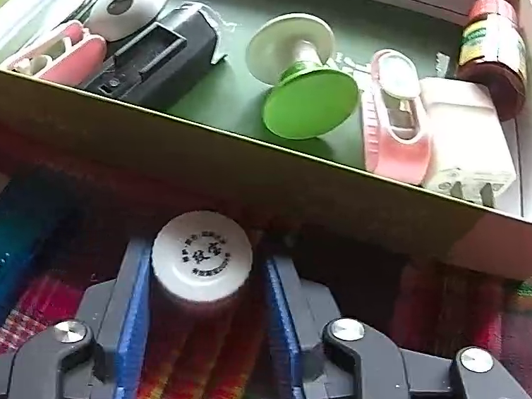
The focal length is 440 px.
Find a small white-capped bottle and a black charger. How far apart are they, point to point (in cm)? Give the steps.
Small white-capped bottle: pixel (202, 263), depth ≈ 11.0 cm
Black charger: pixel (162, 64), depth ≈ 15.2 cm
Offset in the image plane ≈ 6.1 cm
Depth offset = 15.2 − 11.0 = 4.2 cm
Distance = √(offset in the image plane² + depth offset²) = √(6.1² + 4.2²) = 7.4 cm
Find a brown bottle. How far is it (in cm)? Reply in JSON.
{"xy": [493, 55], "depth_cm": 13.5}
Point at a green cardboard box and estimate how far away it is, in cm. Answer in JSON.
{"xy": [135, 138], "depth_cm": 13.1}
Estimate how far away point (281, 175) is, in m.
0.117
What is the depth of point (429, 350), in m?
0.106
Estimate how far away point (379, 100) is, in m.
0.137
